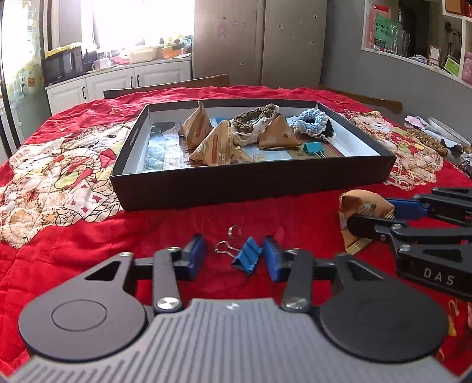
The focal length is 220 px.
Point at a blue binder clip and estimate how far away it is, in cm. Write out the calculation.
Location: (246, 259)
Edge pixels: (232, 261), (251, 237)
Size in the image = sqrt((251 - 232)^2 + (261 - 237)^2) = 31 px
True size: about 2.3 cm
Distance from the camera = focal length * true size / size in the image = 220 * 2.3 / 31 = 16.3 cm
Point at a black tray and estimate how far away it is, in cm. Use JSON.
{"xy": [254, 186], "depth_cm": 19.9}
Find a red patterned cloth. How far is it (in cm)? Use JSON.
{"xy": [59, 177], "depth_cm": 23.1}
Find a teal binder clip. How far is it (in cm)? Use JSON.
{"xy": [313, 147], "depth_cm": 27.7}
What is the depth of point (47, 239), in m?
0.15
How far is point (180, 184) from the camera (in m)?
0.18
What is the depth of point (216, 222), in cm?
18.5
